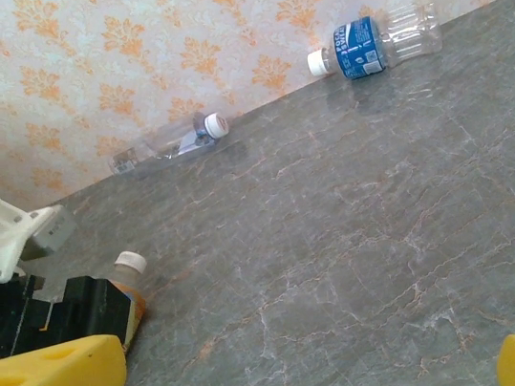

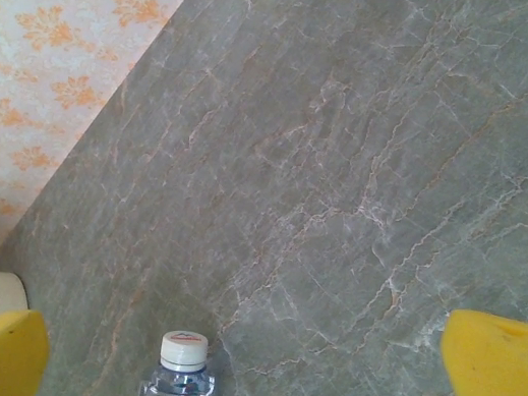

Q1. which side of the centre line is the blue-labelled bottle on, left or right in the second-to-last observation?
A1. right

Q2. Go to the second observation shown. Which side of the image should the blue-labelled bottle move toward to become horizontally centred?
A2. right

